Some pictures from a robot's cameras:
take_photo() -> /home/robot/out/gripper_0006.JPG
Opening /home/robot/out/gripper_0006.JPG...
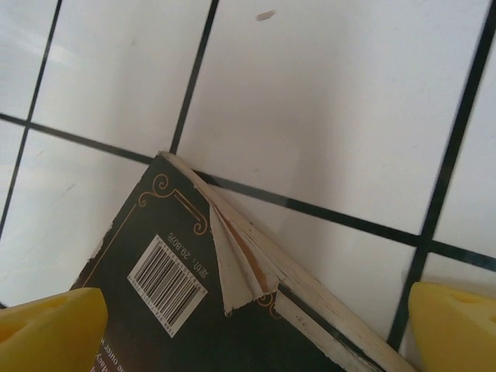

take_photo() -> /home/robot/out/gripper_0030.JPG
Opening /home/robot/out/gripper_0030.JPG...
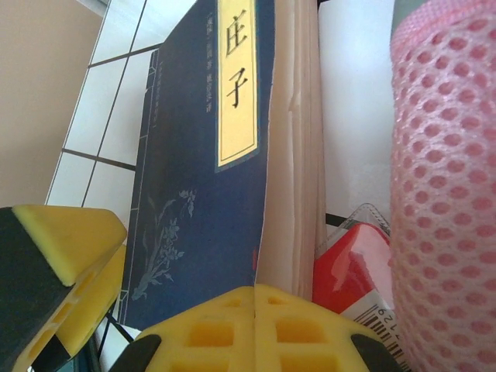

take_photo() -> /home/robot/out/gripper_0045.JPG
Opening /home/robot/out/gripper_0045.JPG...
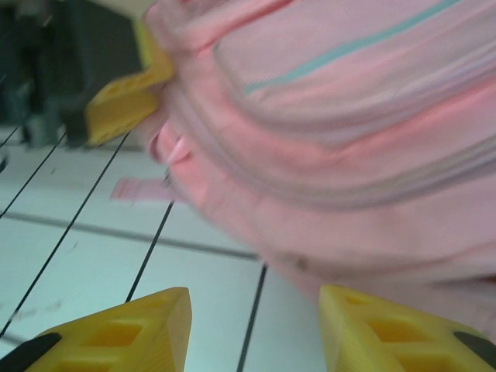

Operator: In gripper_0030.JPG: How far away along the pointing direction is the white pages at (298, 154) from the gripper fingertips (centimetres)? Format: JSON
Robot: {"answer_cm": 3.5}
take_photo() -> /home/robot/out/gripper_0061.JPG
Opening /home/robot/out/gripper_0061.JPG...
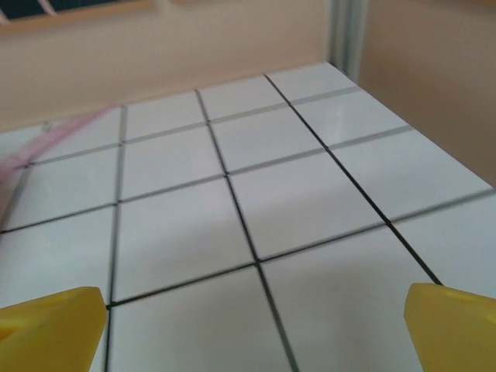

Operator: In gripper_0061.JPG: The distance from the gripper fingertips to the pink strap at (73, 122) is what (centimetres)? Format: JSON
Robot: {"answer_cm": 39.2}
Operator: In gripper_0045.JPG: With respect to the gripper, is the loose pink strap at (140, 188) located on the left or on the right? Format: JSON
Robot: {"answer": "left"}
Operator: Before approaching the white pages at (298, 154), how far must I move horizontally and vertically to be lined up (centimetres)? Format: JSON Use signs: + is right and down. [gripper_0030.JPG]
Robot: {"right_cm": 1.6, "down_cm": -3.5}
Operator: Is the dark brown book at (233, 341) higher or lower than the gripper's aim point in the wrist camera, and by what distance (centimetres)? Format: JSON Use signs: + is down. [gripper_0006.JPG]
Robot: {"down_cm": 1.9}
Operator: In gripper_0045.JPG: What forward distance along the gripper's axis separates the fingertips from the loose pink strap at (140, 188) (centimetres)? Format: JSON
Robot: {"answer_cm": 20.1}
